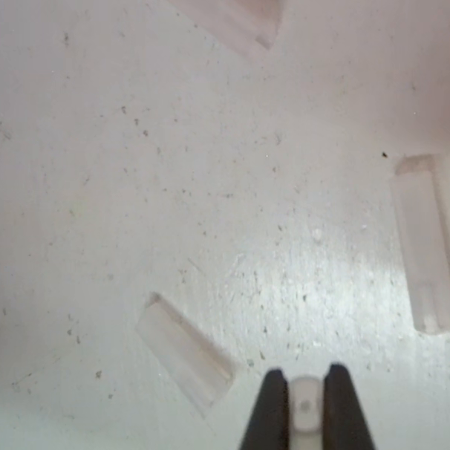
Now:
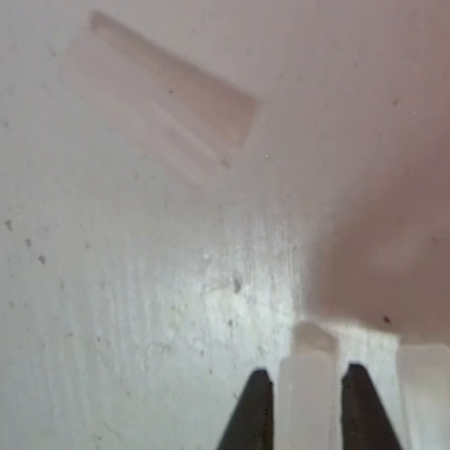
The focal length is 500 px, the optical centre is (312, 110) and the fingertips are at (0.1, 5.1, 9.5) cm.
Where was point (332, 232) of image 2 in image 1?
[342, 90]
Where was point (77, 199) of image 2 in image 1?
[169, 85]
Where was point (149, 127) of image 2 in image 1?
[215, 26]
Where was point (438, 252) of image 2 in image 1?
[417, 97]
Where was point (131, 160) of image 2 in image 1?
[204, 52]
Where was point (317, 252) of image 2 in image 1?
[332, 107]
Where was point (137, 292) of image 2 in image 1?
[210, 152]
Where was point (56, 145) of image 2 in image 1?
[154, 46]
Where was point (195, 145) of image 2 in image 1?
[246, 36]
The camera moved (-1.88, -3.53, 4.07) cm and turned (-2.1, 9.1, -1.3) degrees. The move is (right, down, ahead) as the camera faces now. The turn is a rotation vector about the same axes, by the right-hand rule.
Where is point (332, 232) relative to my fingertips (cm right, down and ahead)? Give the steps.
In image 1: (342, 90)
Lens distortion: small
Corrected for the turn = (342, 90) rotated by (2.1, -9.1, 1.3) degrees = (263, 71)
Disparity in y = 71 - 232 = -161 px
Pixels from centre = 71 - 110 = -39 px
Depth = (focal length * move down - pixels from centre * move ahead) / disparity = (500 * (-3.53) - (-39) * 4.07) / (-161) = (-1765 - (-158.73)) / (-161) = -1606.27 / (-161) = 10.0 cm
Right of the camera ≈ 0.4 cm
Down from the camera ≈ 2.2 cm
From the fingertips = (right, down, depth) - fingertips = (0.4, 2.2, 10.0) - (0.1, 5.1, 9.5) = (0.3, -2.9, 0.5) cm
Would the fingertips close on that exact spot? no
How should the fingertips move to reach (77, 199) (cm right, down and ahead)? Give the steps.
In image 1: (169, 85)
Lens distortion: small
Corrected for the turn = (169, 85) rotated by (2.1, -9.1, 1.3) degrees = (79, 60)
Disparity in y = 60 - 199 = -139 px
Pixels from centre = 60 - 110 = -50 px
Depth = (focal length * move down - pixels from centre * move ahead) / disparity = (500 * (-3.53) - (-50) * 4.07) / (-139) = (-1765 - (-203.5)) / (-139) = -1561.5 / (-139) = 11.2 cm
Right of the camera ≈ -5.3 cm
Down from the camera ≈ 1.8 cm
From the fingertips = (right, down, depth) - fingertips = (-5.3, 1.8, 11.2) - (0.1, 5.1, 9.5) = (-5.4, -3.3, 1.7) cm
Would the fingertips close on that exact spot? no
